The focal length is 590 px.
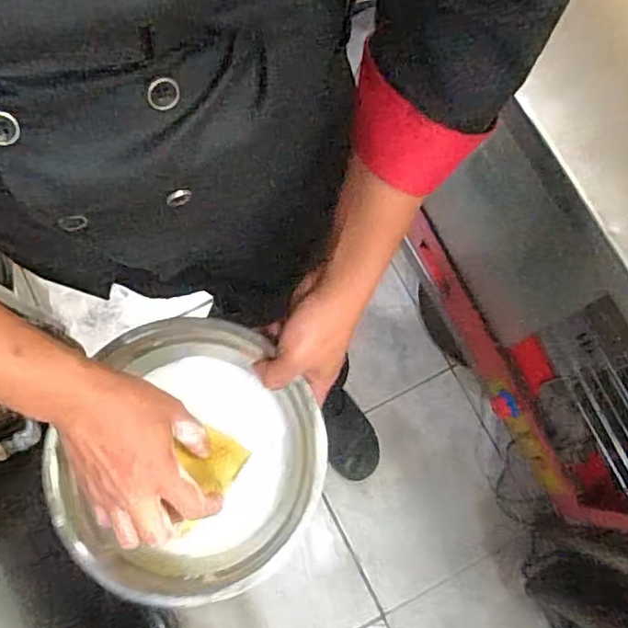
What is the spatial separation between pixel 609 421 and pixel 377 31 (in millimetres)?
736

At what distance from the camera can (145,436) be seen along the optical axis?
17.83 inches

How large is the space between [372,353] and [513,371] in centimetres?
53.4

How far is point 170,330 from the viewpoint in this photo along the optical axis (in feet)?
1.71

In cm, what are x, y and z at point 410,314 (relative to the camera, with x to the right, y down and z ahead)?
(24.5, 0.3, 149.3)

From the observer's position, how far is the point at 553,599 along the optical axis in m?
1.13

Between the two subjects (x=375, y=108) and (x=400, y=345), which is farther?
(x=400, y=345)

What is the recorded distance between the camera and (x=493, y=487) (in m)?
1.30

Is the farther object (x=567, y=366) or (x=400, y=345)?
(x=400, y=345)

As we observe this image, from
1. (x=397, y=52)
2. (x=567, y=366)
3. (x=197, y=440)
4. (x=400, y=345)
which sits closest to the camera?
(x=397, y=52)

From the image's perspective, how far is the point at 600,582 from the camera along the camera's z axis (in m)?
1.07

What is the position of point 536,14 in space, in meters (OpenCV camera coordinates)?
(0.123, -0.166, 0.330)

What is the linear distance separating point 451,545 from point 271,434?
917 millimetres

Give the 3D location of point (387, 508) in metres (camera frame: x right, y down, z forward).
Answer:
(0.177, 0.470, 1.413)

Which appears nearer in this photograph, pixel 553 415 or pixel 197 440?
pixel 197 440

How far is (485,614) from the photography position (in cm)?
128.2

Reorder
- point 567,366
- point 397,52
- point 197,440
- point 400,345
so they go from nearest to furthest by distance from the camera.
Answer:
point 397,52 → point 197,440 → point 567,366 → point 400,345

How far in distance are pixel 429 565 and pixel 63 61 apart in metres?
1.30

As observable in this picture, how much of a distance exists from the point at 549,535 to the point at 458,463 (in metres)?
0.25

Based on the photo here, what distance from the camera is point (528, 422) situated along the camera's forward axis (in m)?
1.03

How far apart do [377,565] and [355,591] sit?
0.250 ft

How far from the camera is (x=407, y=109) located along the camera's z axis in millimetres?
412

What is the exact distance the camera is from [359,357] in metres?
1.56
